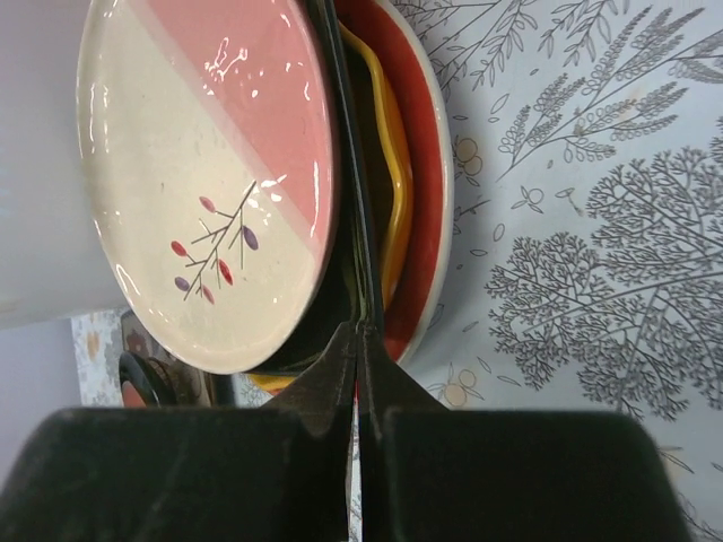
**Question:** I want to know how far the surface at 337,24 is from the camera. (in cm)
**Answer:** about 15 cm

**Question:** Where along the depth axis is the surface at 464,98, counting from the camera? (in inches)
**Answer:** about 7 in

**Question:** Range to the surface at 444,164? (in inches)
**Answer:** about 6 in

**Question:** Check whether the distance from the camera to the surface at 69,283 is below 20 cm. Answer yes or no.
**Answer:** no

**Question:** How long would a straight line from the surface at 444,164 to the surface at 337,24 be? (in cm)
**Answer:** about 6 cm

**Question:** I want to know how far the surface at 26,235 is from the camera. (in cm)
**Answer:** about 25 cm

